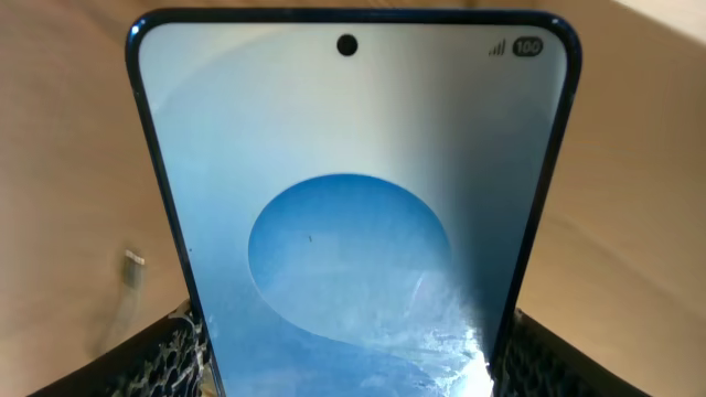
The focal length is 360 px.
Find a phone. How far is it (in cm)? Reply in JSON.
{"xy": [354, 127], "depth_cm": 6.7}
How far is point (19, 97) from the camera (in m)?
0.146
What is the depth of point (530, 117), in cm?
6.5
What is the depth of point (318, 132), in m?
0.068
